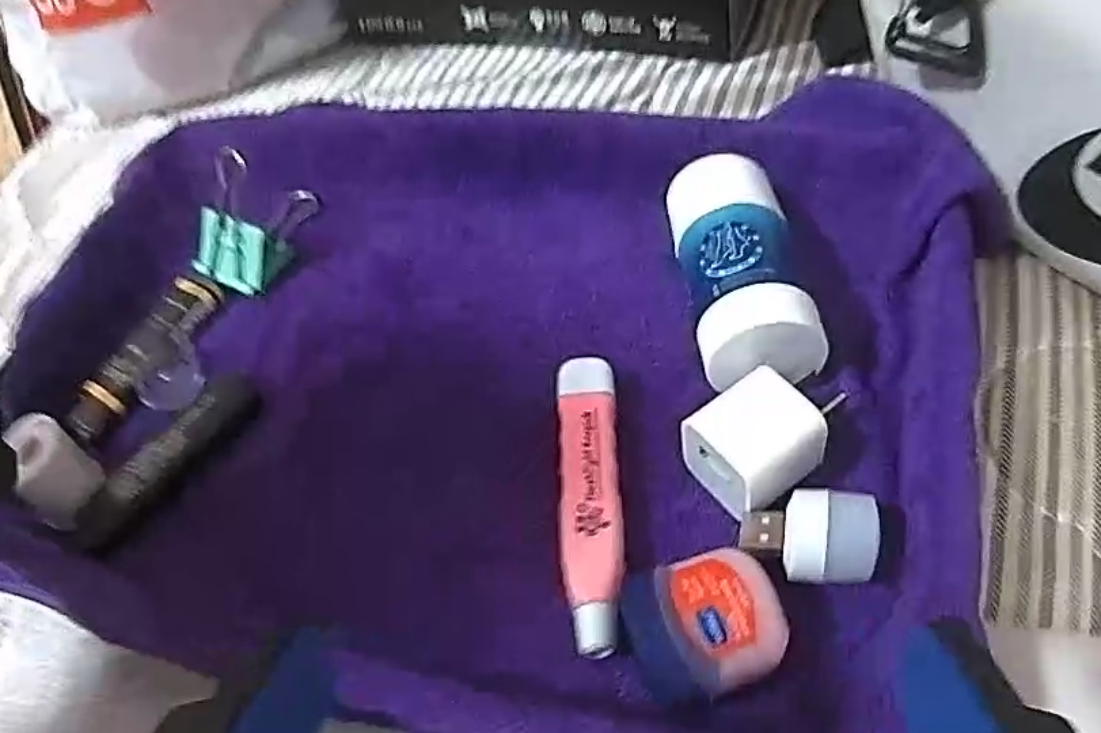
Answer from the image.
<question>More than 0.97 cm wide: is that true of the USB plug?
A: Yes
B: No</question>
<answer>A: Yes</answer>
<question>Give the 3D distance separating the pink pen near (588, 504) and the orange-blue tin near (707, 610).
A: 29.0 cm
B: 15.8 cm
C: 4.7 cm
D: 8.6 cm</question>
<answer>C: 4.7 cm</answer>
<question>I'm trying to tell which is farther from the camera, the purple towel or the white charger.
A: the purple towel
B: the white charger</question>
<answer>A: the purple towel</answer>
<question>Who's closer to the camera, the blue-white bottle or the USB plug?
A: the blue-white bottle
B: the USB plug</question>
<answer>B: the USB plug</answer>
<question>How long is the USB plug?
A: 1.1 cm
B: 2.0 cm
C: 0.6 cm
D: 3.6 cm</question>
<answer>D: 3.6 cm</answer>
